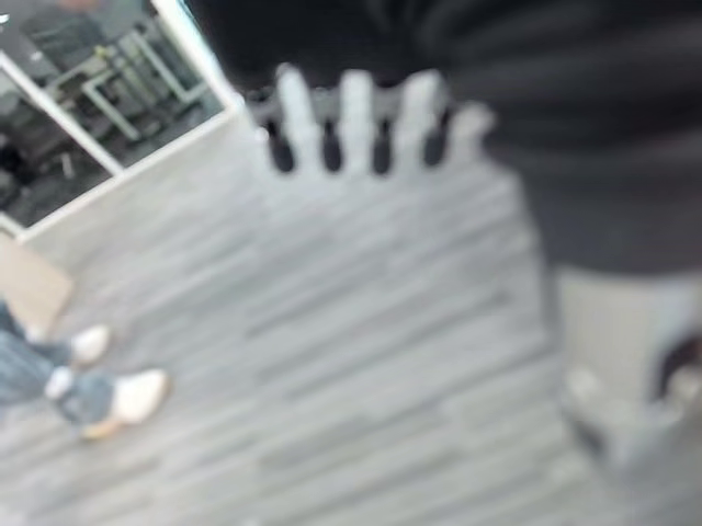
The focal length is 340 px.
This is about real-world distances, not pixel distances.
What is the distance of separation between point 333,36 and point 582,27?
0.053 m

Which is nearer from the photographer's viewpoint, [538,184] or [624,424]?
[538,184]

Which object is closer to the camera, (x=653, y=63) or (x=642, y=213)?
(x=653, y=63)

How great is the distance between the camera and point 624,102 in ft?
0.244

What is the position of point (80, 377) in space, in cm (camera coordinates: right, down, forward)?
(-59.8, 20.4, 74.2)

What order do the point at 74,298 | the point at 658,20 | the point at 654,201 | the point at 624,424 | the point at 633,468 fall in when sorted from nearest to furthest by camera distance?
1. the point at 658,20
2. the point at 654,201
3. the point at 624,424
4. the point at 633,468
5. the point at 74,298

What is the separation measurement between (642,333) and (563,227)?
59mm

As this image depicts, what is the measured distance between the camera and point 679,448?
0.370m

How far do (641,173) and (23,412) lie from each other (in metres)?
1.302

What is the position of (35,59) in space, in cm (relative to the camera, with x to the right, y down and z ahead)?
(-166.7, -115.8, 174.3)

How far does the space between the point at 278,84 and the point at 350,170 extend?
914mm

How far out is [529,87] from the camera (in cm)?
7.7

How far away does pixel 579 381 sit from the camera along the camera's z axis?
169 millimetres

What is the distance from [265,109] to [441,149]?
6.2cm

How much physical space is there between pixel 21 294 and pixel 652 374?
150.1 centimetres

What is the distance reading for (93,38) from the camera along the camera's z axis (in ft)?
5.918

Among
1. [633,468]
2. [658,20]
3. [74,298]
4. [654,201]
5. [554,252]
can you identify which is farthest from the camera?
[74,298]

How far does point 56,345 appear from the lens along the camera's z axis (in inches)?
35.72

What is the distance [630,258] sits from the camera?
0.354ft

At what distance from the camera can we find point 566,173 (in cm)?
9.4

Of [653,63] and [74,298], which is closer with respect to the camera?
[653,63]

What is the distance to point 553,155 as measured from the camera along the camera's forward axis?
0.299 feet

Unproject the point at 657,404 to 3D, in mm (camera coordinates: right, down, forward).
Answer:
(138, 56, 158)
